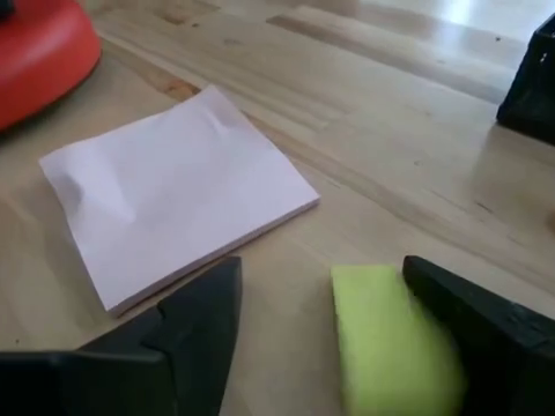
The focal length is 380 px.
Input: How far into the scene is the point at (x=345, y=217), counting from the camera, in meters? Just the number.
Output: 0.123
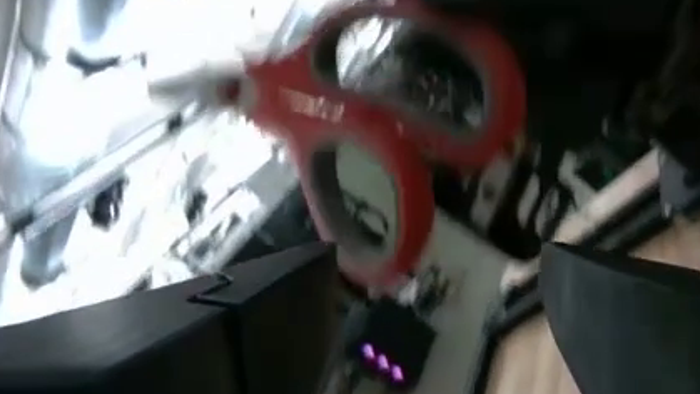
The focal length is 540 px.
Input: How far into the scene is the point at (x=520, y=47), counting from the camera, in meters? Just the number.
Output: 0.174
